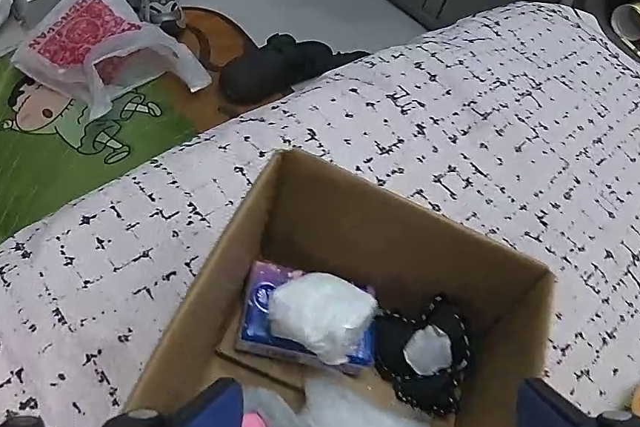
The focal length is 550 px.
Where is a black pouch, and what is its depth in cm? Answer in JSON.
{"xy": [424, 354], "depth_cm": 30.0}
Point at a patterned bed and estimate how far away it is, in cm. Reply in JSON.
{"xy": [535, 147], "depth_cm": 46.8}
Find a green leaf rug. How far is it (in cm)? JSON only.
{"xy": [17, 154], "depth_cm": 81.5}
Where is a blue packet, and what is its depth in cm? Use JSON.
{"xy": [258, 306], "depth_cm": 28.7}
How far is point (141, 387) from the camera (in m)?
0.182
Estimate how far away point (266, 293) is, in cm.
29.3
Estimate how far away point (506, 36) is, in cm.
57.1
